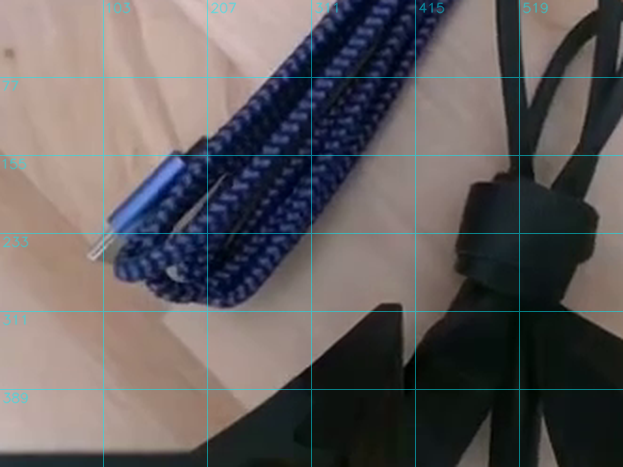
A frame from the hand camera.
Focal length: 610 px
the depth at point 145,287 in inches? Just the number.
4.4
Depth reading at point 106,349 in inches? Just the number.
4.5
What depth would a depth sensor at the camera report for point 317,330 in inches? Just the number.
4.2
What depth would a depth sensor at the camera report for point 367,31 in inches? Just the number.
4.0
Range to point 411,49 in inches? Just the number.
4.0
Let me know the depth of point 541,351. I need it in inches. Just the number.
3.7
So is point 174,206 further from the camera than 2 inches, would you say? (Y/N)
Y
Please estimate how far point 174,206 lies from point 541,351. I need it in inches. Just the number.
2.6
